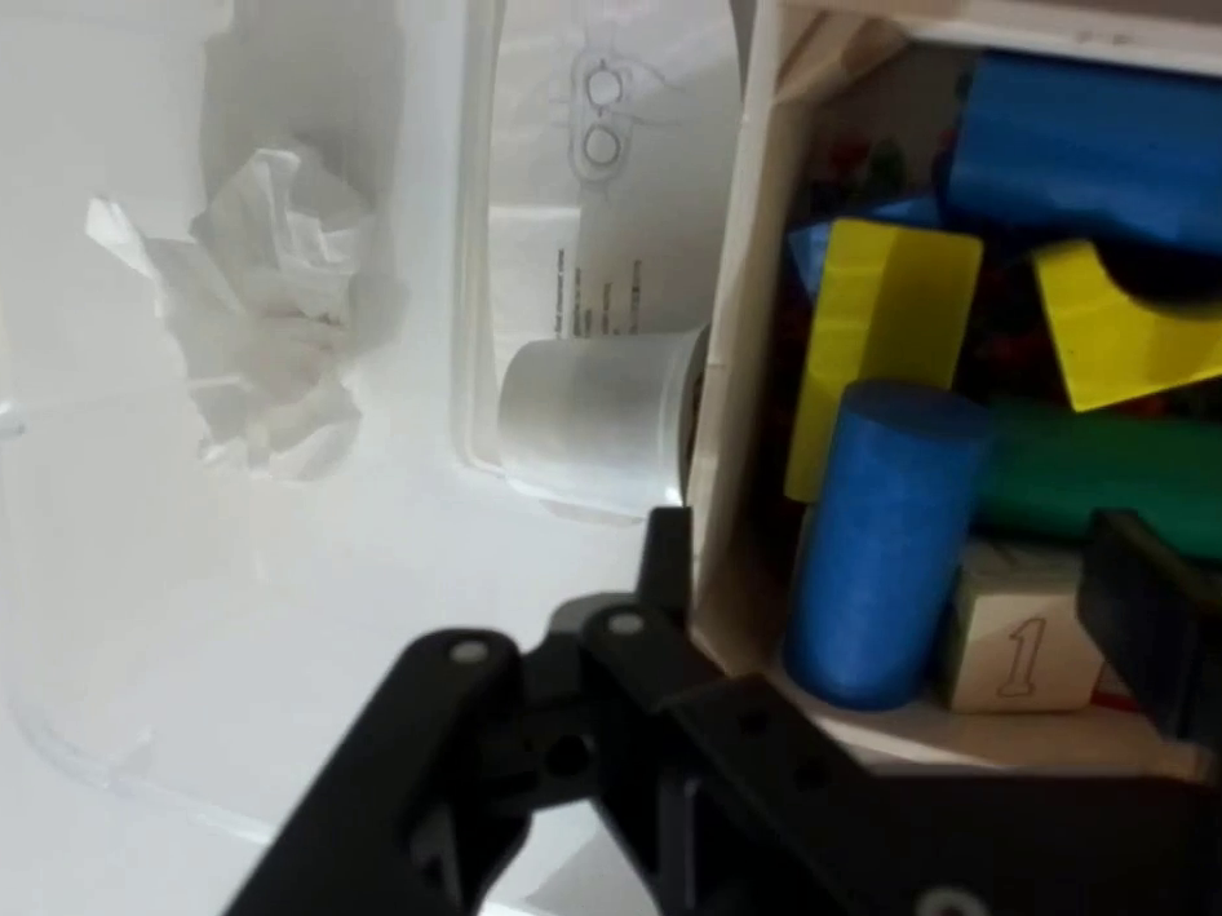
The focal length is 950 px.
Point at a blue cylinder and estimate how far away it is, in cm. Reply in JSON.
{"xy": [913, 434], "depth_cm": 16.7}
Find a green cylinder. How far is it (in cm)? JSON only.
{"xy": [1212, 479], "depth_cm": 18.4}
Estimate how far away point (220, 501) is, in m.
0.294
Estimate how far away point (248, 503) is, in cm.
29.1
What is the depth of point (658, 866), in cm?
10.6
